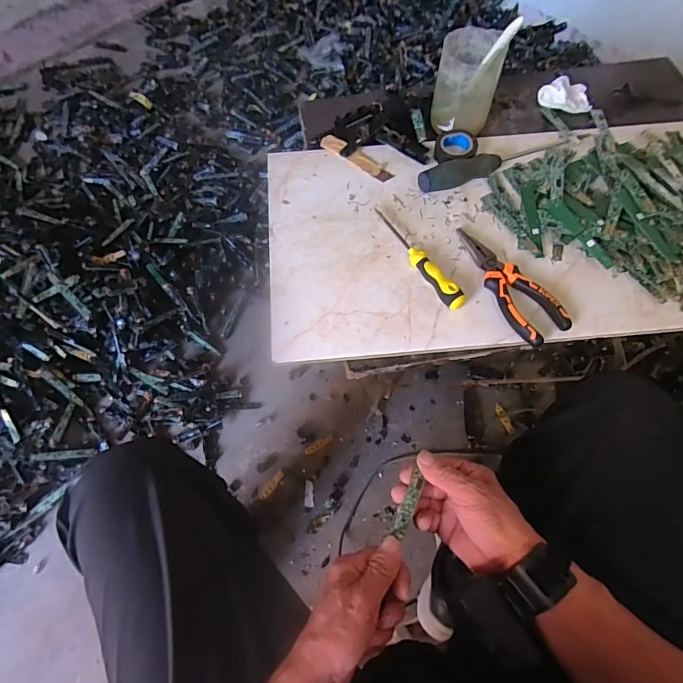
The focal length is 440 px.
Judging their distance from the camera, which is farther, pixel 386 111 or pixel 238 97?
pixel 238 97

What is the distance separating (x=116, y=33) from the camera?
1.258 m

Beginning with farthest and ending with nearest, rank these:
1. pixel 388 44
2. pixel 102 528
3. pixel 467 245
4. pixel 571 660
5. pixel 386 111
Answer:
pixel 388 44 → pixel 386 111 → pixel 467 245 → pixel 102 528 → pixel 571 660

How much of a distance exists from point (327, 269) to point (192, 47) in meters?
1.155

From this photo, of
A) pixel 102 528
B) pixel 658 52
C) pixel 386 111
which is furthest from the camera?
pixel 658 52

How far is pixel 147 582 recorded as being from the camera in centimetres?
33.8

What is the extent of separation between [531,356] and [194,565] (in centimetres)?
75.3

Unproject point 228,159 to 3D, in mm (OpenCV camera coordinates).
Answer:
(-280, -452, 1090)

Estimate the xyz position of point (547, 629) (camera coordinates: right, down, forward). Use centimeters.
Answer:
(15.7, 21.9, 33.2)

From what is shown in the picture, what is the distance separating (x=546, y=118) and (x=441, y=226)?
0.789 feet

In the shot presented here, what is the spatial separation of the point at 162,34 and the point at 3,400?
1.116 meters

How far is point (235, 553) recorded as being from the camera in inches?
15.06

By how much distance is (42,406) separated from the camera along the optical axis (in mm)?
803

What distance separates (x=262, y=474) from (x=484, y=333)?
529 millimetres

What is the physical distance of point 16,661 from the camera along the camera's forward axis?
2.245 feet

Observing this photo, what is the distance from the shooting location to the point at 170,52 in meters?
1.241

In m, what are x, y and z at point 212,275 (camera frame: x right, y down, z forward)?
(-0.276, -0.141, 0.935)

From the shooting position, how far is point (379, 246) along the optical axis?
49.6 centimetres

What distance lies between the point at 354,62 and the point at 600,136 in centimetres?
89.3

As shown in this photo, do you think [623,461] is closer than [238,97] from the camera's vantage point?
Yes

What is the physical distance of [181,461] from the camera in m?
0.405

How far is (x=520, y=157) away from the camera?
548mm

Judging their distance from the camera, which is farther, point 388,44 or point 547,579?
point 388,44
